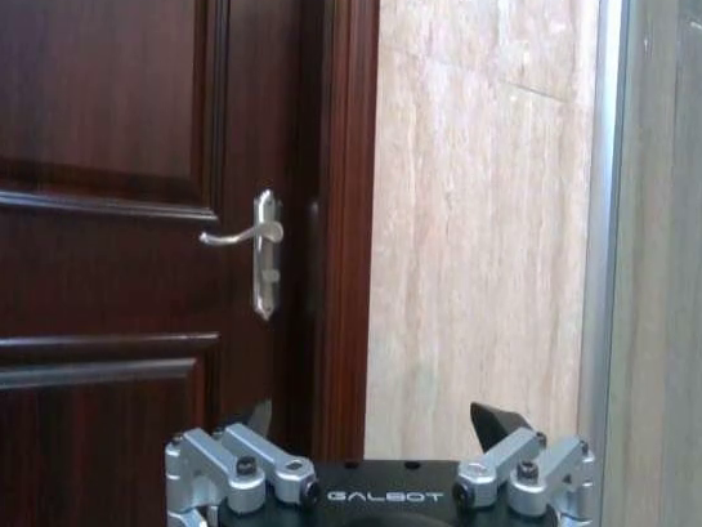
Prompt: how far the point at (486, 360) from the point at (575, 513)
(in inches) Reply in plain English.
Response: Roughly 23.5 inches.

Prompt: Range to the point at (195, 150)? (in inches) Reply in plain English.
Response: About 24.3 inches.

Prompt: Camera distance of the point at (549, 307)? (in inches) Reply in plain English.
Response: About 31.1 inches.

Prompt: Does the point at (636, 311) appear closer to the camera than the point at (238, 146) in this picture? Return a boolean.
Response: false

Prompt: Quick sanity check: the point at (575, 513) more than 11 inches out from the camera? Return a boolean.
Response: false

